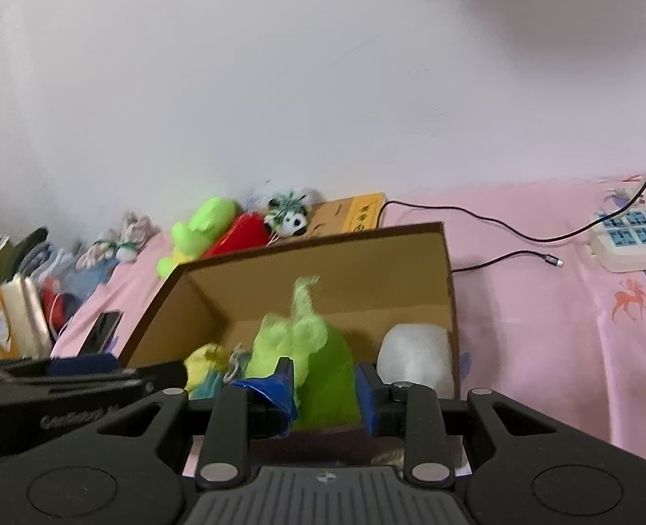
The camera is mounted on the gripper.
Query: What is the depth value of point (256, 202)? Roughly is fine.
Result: 0.63m
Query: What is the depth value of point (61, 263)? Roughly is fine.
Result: 0.77m
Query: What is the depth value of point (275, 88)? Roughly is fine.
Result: 0.55m
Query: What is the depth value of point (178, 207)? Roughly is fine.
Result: 0.77m
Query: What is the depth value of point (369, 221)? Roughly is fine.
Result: 0.57m
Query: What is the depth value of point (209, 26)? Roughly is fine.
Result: 0.49m
